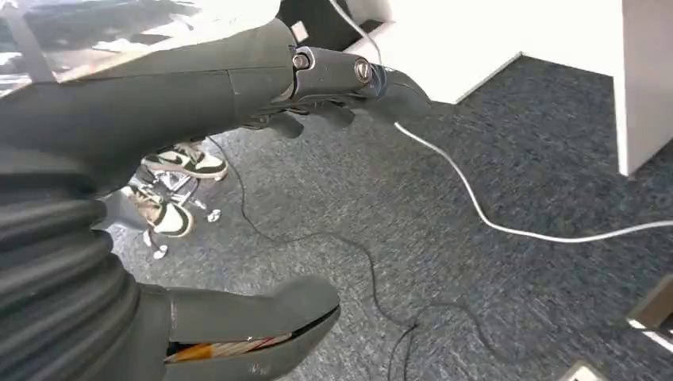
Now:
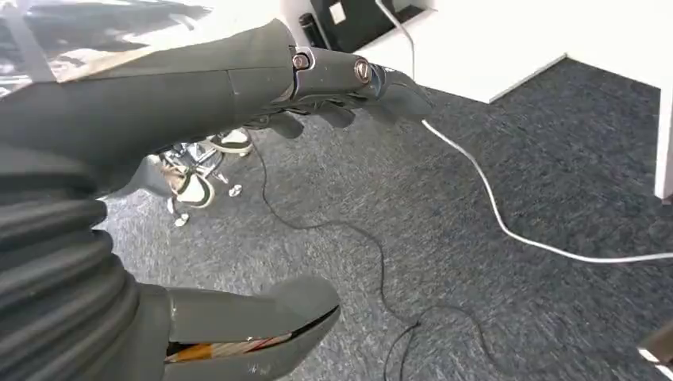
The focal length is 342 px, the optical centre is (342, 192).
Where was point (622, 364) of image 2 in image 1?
[615, 337]
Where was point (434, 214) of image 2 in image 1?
[417, 216]
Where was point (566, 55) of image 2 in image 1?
[521, 53]
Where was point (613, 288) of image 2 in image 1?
[596, 265]
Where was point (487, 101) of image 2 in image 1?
[454, 102]
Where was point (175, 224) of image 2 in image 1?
[154, 257]
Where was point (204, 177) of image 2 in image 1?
[180, 205]
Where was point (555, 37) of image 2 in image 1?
[509, 37]
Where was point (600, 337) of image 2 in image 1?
[591, 314]
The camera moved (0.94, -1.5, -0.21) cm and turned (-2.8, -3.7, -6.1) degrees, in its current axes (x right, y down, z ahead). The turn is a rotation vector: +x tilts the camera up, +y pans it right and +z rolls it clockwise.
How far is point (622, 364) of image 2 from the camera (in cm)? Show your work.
Same point in image 1: (615, 337)
Lens distortion: small
Corrected for the turn = (615, 337) rotated by (2.8, 3.7, 6.1) degrees = (629, 355)
Shift in y = 355 − 364 = -9 px, too small to triangulate
Depth by eye ≈ 53.2 cm
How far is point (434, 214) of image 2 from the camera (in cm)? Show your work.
Same point in image 1: (417, 216)
Lens distortion: small
Corrected for the turn = (417, 216) rotated by (2.8, 3.7, 6.1) degrees = (438, 209)
Shift in y = 209 − 214 = -5 px, too small to triangulate
Depth by eye ≈ 85.0 cm
